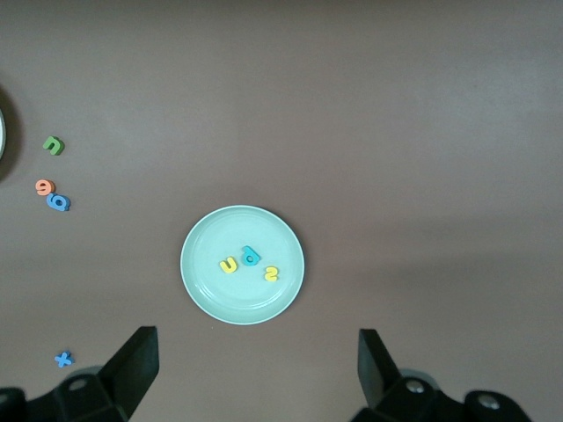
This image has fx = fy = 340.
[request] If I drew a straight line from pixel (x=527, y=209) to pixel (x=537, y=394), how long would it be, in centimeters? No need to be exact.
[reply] 33 cm.
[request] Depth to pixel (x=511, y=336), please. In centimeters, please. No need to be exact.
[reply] 58 cm.
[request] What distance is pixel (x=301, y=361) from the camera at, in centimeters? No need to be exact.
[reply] 59 cm.
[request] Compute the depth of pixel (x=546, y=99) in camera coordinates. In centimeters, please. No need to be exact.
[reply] 52 cm.
